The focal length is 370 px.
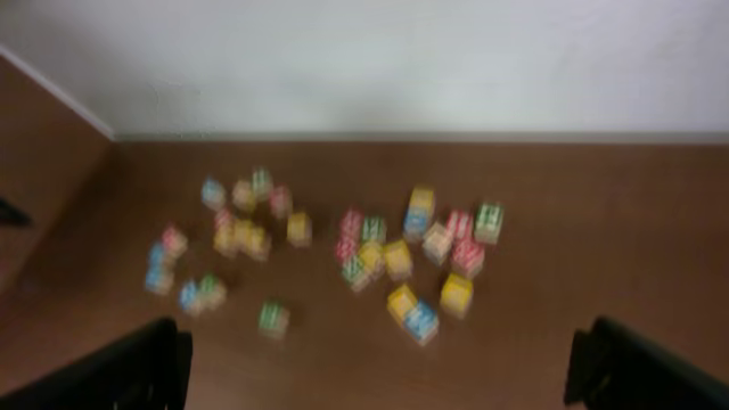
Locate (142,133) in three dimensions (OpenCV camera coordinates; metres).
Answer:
(-0.574, -0.185, 0.966)

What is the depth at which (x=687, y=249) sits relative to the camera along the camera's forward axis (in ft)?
1.422

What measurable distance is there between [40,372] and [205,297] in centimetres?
33.8

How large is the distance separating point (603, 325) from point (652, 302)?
1.448 ft

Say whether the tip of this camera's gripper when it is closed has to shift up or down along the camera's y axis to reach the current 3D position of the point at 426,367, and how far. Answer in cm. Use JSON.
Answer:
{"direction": "down", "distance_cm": 16.7}

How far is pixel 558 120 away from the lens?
0.557 meters

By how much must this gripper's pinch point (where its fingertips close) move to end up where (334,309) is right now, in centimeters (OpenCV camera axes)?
(-3.9, 11.7, 44.0)

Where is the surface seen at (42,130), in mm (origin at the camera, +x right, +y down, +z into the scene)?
(-740, -171, 850)

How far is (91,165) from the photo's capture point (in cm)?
95.6

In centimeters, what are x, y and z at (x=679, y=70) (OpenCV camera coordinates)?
(38.3, -16.1, 44.0)

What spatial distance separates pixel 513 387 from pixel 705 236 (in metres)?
0.293

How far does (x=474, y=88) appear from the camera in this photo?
549mm

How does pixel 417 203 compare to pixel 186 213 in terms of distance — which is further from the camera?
pixel 186 213

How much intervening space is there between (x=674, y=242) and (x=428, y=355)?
329 mm

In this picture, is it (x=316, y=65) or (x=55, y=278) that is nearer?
(x=316, y=65)

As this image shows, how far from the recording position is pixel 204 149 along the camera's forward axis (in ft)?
2.763

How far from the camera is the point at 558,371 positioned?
409 mm

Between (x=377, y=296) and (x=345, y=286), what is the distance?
0.052m

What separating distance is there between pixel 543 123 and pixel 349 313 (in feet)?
1.355

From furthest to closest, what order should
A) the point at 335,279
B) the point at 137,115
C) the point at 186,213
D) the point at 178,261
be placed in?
the point at 137,115
the point at 186,213
the point at 178,261
the point at 335,279

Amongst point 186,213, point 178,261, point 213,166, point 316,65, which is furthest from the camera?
point 213,166

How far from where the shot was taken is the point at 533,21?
43.8cm

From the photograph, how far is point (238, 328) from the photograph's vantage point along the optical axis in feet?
1.859

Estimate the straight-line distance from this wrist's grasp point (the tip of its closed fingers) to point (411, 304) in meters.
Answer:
0.392

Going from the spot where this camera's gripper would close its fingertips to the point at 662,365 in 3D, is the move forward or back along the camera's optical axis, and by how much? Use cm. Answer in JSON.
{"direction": "back", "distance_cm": 2.8}

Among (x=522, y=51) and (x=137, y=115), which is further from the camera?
(x=137, y=115)

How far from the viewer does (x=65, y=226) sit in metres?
0.855
